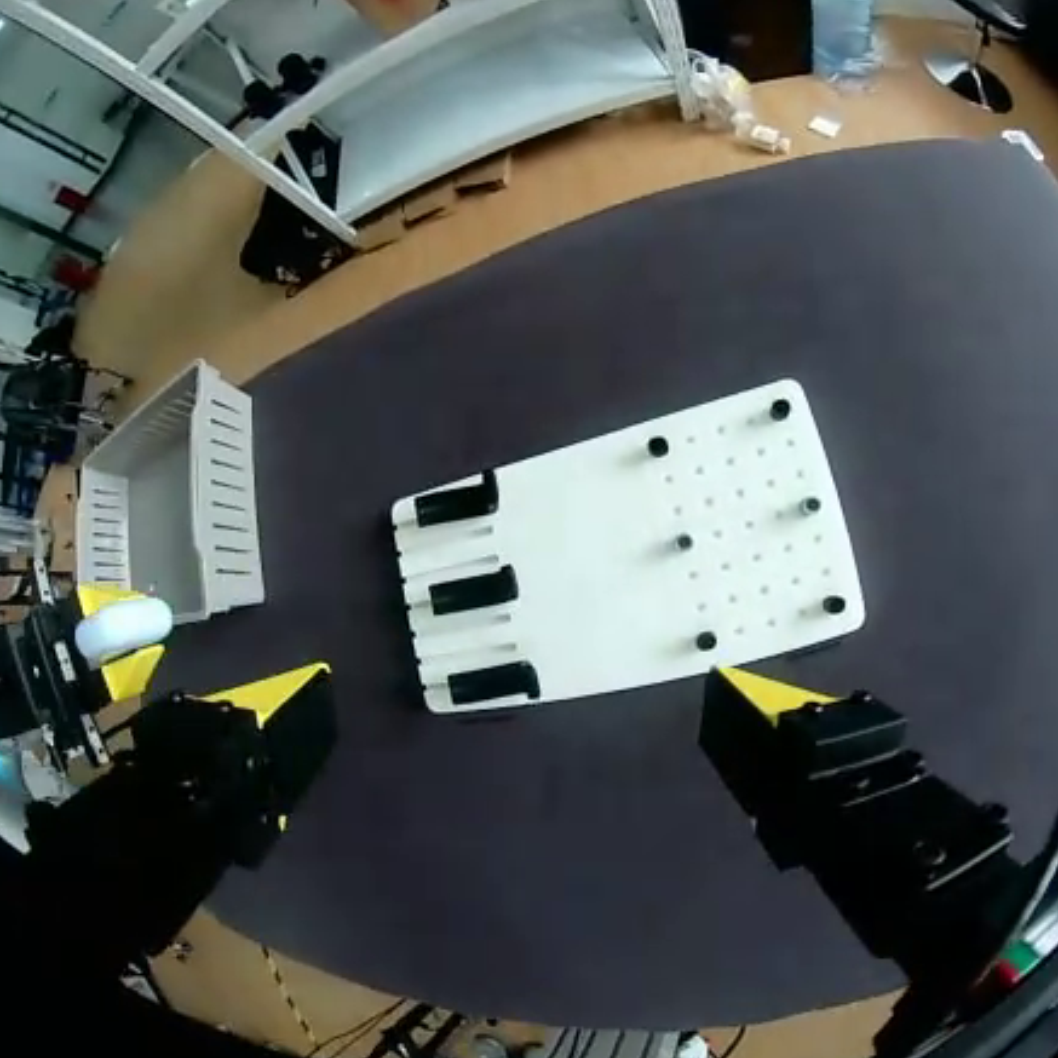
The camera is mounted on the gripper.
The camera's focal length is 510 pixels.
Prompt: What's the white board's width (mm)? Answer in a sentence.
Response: Side to side, the width of the white board is about 156 millimeters.

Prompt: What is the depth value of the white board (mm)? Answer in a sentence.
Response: From the lens, the white board is about 309 millimeters away.

